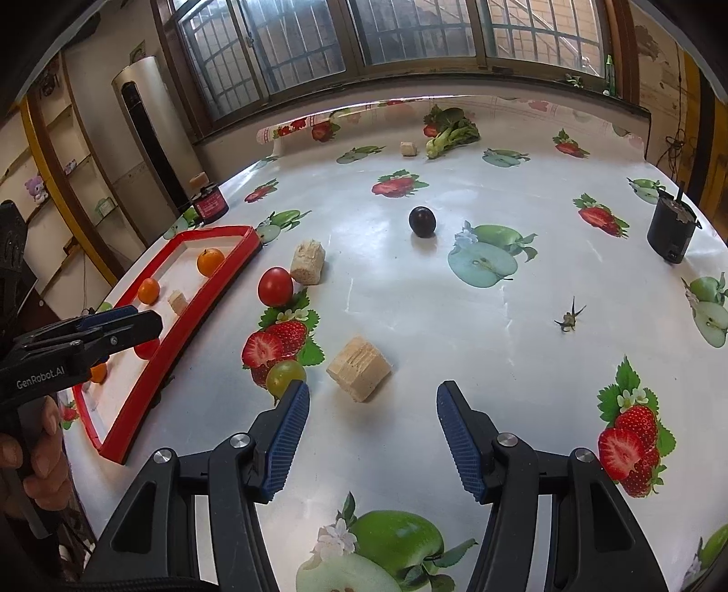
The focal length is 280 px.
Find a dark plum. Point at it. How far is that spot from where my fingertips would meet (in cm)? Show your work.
Where the fingertips would meet: pixel (373, 391), depth ≈ 12.9 cm
Dark plum: pixel (422, 222), depth ≈ 24.3 cm
Forward = object depth - fingertip depth = 24.3 - 12.9 = 11.4 cm
Right of the fingertips ≈ 4.6 cm
Down from the fingertips ≈ -12.0 cm
Distance = √(forward² + right² + down²) = √(11.4² + 4.6² + (-12.0)²) = 17.2 cm
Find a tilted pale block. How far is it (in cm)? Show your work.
Position in the image: (360, 369)
Opposite edges: (341, 388), (378, 349)
Apparent size = √((378 - 341)² + (388 - 349)²) = 54 px
Physical size ≈ 3.1 cm
Depth = focal length × physical size / apparent size = 280 × 3.1 / 54 = 16.1 cm
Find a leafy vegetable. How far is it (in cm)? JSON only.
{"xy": [448, 130], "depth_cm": 40.0}
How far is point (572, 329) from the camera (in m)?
0.162
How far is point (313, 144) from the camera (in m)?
0.563
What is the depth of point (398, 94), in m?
0.987
